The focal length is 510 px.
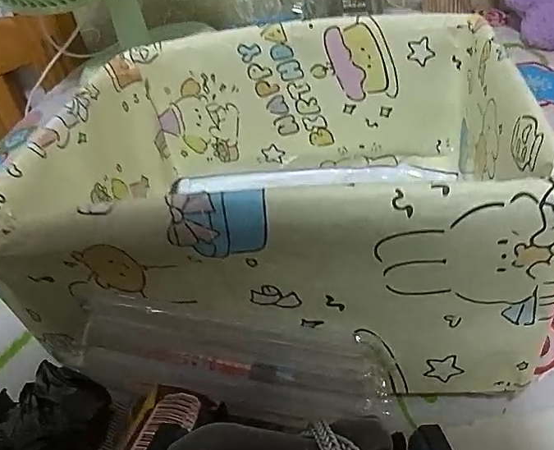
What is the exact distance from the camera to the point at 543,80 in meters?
0.376

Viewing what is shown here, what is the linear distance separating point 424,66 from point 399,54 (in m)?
0.014

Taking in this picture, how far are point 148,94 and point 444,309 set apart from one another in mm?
206

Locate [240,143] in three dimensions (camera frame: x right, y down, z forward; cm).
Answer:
(-2.1, -4.7, 28.6)

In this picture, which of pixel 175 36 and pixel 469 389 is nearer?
pixel 469 389

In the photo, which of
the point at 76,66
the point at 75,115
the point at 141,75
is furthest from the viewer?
the point at 76,66

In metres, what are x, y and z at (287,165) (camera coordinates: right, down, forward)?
(0.006, -0.034, 0.288)

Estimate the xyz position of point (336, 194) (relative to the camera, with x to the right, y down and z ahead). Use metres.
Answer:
(0.014, -0.008, 0.125)

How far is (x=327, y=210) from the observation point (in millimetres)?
126

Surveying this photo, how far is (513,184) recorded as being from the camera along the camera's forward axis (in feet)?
0.381

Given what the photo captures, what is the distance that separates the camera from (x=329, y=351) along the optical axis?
0.156 metres

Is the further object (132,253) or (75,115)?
(75,115)

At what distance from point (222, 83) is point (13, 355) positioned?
0.608 feet

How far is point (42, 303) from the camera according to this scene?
16.7cm

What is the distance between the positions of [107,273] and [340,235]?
0.247 ft

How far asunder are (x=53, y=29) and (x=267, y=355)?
25.37 inches

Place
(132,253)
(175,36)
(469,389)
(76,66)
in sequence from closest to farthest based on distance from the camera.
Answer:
(132,253)
(469,389)
(175,36)
(76,66)

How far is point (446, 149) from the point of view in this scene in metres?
0.266

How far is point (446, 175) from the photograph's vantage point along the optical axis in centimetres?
26.8

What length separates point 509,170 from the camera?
160 millimetres

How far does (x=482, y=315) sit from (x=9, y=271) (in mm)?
156

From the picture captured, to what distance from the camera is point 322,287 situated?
146 mm

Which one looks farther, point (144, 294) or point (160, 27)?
point (160, 27)
